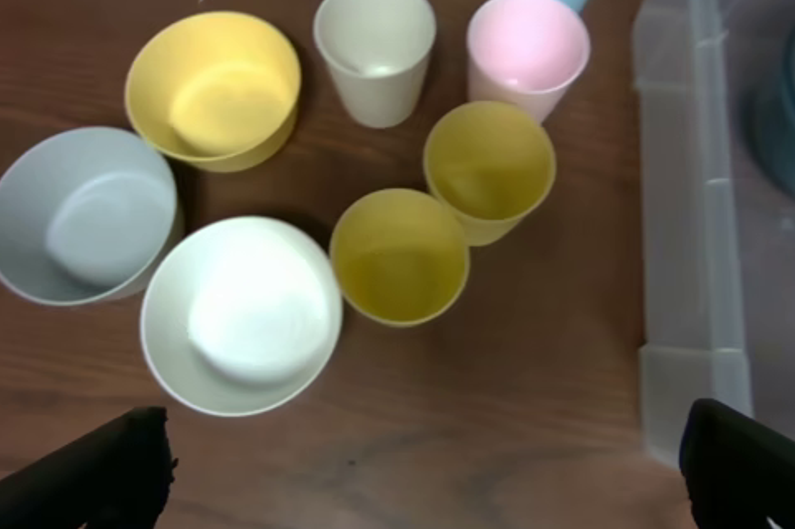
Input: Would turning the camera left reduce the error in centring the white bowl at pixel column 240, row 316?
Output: yes
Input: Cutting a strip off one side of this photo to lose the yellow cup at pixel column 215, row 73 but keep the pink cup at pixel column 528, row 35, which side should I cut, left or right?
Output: left
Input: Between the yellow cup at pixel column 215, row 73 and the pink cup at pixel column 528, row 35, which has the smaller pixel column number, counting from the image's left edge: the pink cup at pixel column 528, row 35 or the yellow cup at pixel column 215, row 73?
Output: the yellow cup
